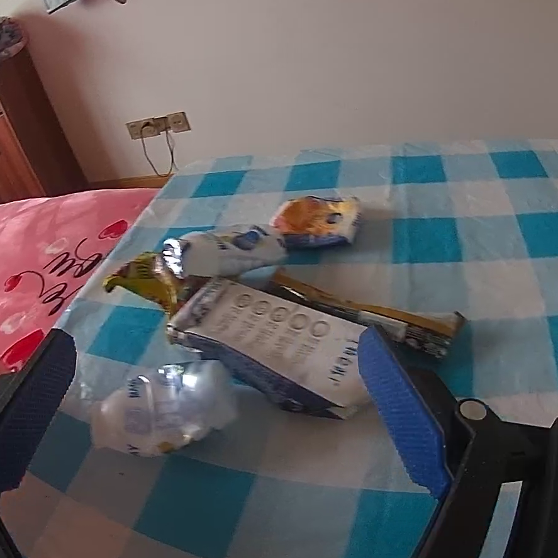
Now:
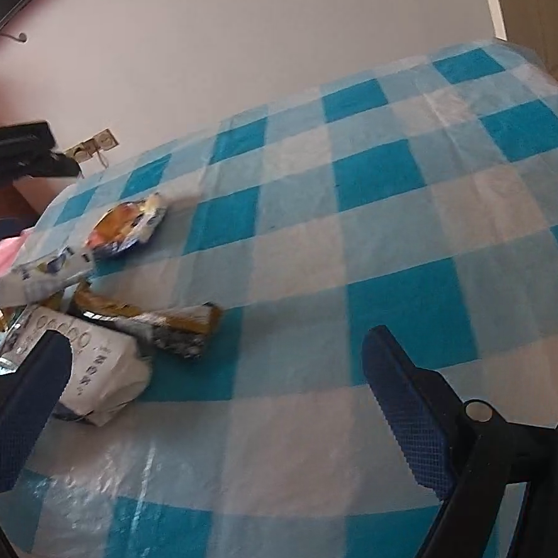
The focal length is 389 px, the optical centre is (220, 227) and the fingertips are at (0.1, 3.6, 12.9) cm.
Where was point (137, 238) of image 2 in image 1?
[344, 237]
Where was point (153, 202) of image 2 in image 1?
[352, 205]
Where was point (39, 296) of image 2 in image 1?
[233, 271]
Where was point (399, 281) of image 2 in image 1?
out of view
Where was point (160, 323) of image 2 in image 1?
[417, 323]
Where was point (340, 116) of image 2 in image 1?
[510, 176]
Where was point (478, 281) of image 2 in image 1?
out of view
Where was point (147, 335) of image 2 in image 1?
[399, 333]
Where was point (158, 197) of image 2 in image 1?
[356, 202]
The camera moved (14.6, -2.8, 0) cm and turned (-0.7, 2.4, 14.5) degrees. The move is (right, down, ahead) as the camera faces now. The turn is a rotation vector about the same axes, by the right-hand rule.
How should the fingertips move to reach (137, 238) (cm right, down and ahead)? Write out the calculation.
In image 1: (344, 237)
Lens distortion: small
Corrected for the turn = (344, 237) rotated by (0.7, -2.4, -14.5) degrees = (324, 203)
Parallax in x = 324 - 137 = 187 px
Pixels from centre = 324 - 220 = 104 px
Depth = (focal length * move right - pixels from centre * move ahead) / parallax = (389 * 14.6 - 104 * 0) / 187 = (5679.4 - 0) / 187 = 5679.4 / 187 = 30.4 cm
Right of the camera = (x - centre x) * depth / focal length = (137 - 220) * 30.4 / 389 = -6.5 cm
Down from the camera = (y - centre y) * depth / focal length = (238 - 227) * 30.4 / 389 = 0.9 cm
From the fingertips = (right, down, depth) - fingertips = (-6.5, 0.9, 30.4) - (0.1, 3.6, 12.9) = (-6.6, -2.7, 17.5) cm
Would closing now pinch that exact spot? no
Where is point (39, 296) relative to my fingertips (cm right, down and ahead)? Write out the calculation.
In image 1: (233, 271)
Lens distortion: too large to triangulate
Estimated depth ~ 27.7 cm
Right of the camera ~ -14.1 cm
Down from the camera ~ 5.4 cm
From the fingertips = (right, down, depth) - fingertips = (-14.1, 5.4, 27.7) - (0.1, 3.6, 12.9) = (-14.2, 1.8, 14.8) cm
Would closing now pinch that exact spot? no
